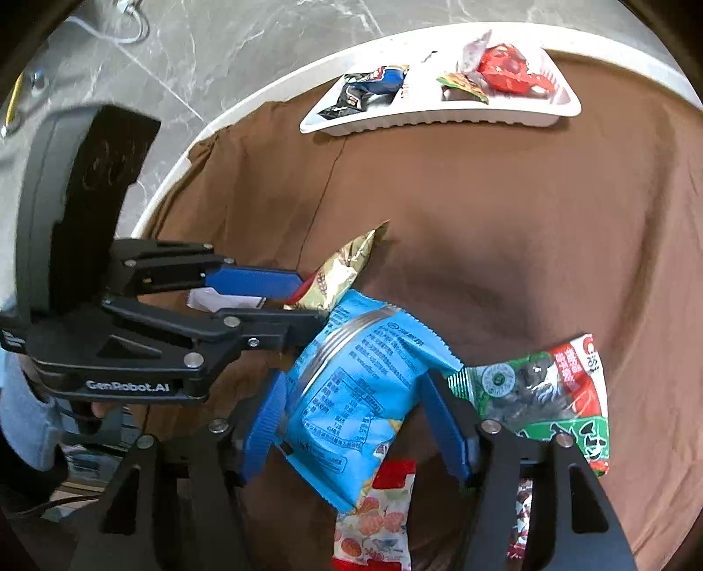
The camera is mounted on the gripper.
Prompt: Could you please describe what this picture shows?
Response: Black grippers with blue-padded jaws are working among colourful snack packets on a brown cloth, with a white tray holding more packets behind them.

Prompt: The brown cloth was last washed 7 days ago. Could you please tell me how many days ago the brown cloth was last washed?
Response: 7 days ago

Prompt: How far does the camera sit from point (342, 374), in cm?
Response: The estimated depth of point (342, 374) from the camera is 10.4 cm.

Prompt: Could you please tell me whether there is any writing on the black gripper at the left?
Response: Yes, there is.

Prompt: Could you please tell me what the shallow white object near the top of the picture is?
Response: It is a plastic tray holding a few small packets.

